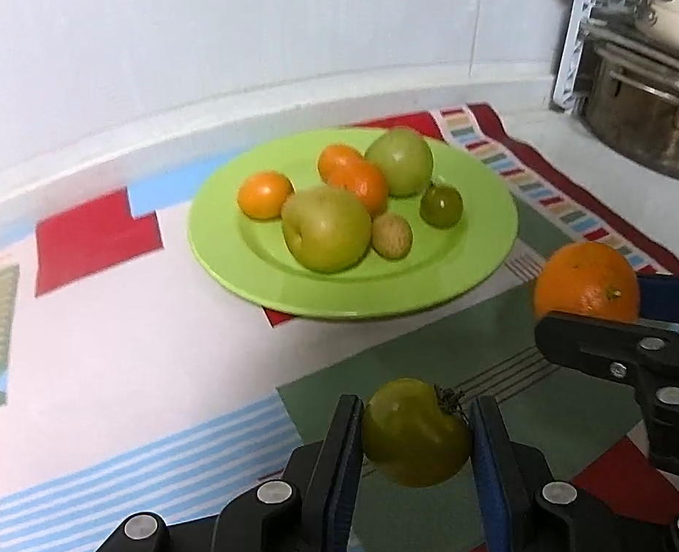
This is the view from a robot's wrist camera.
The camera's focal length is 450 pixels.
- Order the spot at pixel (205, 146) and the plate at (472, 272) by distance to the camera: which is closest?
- It looks like the plate at (472, 272) is nearer.
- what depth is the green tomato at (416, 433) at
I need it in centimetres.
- The depth is 10.3 cm.
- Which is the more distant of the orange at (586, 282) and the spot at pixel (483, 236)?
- The spot at pixel (483, 236) is the more distant one.
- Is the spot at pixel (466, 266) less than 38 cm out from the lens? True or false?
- true
